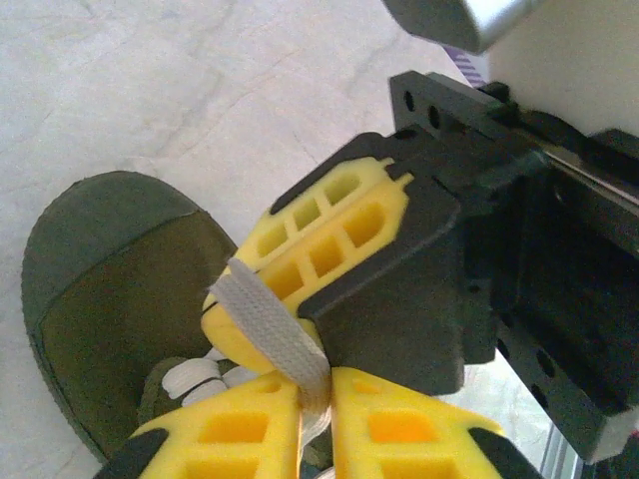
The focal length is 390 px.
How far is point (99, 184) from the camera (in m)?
0.175
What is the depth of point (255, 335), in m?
0.080
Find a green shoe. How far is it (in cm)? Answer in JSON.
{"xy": [125, 254], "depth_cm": 17.0}
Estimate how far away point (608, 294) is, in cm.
7.5
